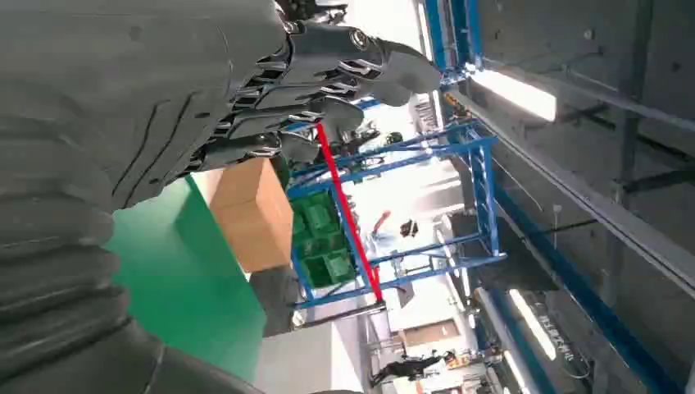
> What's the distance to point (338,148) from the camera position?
3.50 meters.
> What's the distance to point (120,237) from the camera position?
0.50 meters.
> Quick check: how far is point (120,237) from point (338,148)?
3.05 meters.
